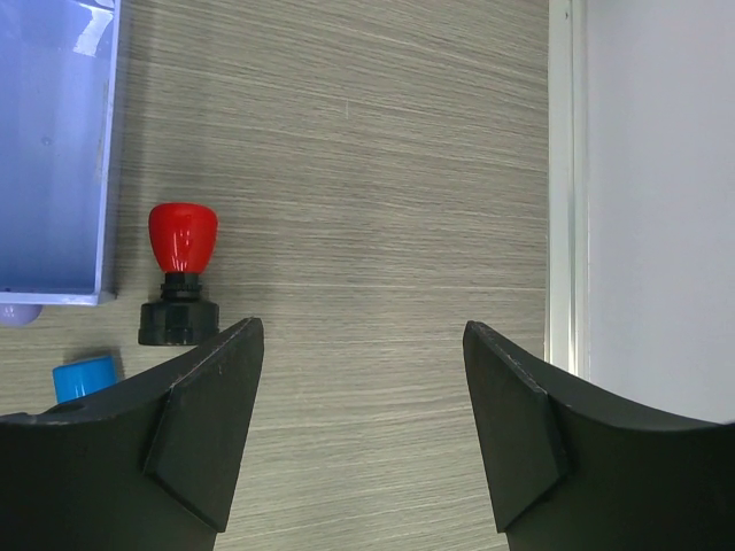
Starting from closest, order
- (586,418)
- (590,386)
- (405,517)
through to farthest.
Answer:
(586,418) → (590,386) → (405,517)

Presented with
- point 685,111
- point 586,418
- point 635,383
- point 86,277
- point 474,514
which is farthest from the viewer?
point 635,383

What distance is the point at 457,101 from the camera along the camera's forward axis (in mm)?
340

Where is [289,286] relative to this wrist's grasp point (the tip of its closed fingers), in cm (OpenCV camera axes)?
(-4.8, -1.1, 13.8)

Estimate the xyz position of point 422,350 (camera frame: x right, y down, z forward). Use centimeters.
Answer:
(3.8, 5.4, 32.2)

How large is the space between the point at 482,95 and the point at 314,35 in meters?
0.14

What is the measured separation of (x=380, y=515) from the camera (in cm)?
30.6

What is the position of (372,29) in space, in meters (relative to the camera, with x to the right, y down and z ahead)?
(0.002, -0.173, 0.315)

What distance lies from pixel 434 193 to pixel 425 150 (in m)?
0.03

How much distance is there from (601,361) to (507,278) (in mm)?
163

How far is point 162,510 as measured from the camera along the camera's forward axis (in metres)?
0.08

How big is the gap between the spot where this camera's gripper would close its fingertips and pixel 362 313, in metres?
0.16

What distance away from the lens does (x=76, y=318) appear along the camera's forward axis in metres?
0.24

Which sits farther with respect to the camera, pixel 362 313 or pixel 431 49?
pixel 431 49

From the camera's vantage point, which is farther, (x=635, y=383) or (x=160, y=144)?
(x=635, y=383)

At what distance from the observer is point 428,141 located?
32.9 cm

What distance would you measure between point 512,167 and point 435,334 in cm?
14.9

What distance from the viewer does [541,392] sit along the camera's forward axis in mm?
84

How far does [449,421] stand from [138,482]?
28.6cm

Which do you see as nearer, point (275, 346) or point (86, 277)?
point (86, 277)

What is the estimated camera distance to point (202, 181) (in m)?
0.27

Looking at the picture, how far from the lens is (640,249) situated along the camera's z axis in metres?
0.40

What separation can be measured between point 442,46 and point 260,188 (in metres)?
0.18

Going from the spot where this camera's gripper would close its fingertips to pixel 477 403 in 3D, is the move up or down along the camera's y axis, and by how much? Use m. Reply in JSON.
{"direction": "down", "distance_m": 0.019}

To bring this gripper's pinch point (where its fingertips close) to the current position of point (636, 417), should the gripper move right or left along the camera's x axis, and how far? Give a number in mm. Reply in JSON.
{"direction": "right", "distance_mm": 44}

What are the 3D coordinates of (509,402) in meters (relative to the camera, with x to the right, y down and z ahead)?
(0.031, 0.029, 0.101)

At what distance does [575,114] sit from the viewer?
0.41 meters
